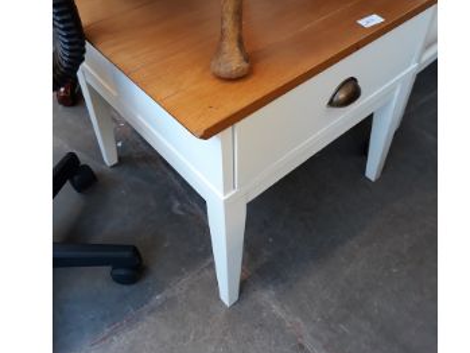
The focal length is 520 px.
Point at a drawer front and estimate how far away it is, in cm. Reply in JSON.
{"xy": [313, 111], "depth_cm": 90.3}
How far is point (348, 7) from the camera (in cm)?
93.1
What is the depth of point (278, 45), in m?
0.844
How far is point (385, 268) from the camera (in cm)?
122.4
